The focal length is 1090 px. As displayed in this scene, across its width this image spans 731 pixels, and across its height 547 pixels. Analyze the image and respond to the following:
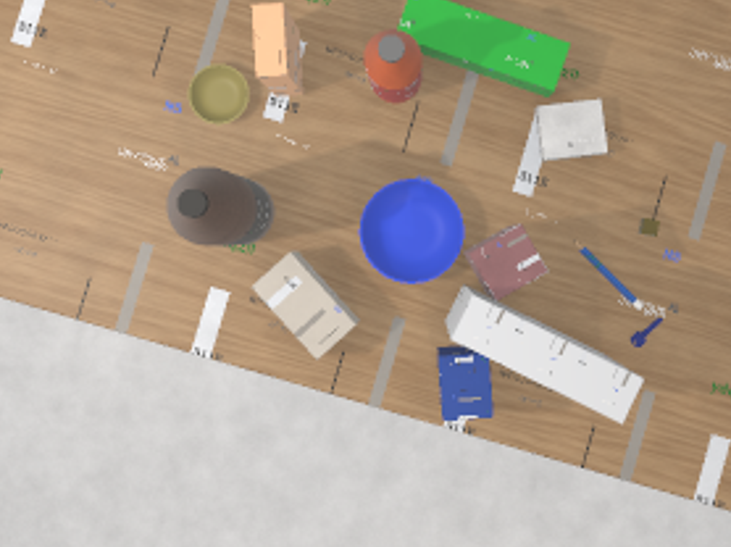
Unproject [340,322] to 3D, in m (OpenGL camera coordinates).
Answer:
(-0.030, -0.059, -1.373)

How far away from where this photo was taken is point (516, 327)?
3.796ft

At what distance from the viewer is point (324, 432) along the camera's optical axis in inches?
83.86

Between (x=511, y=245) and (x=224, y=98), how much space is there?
45.4 cm

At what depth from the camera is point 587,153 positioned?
55.19 inches

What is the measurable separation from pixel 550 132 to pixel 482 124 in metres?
0.094

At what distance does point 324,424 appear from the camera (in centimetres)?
213.0

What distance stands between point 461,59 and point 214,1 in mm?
345

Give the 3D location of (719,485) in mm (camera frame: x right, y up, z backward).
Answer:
(471, -281, -1433)

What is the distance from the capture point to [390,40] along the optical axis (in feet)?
3.997

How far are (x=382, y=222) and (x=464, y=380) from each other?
0.246 m

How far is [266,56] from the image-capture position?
1.275 meters

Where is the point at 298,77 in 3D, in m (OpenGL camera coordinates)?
(-0.086, 0.253, -1.394)

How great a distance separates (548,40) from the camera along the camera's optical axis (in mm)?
1362

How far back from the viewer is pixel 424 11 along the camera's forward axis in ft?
4.492

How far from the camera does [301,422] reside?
2132 mm
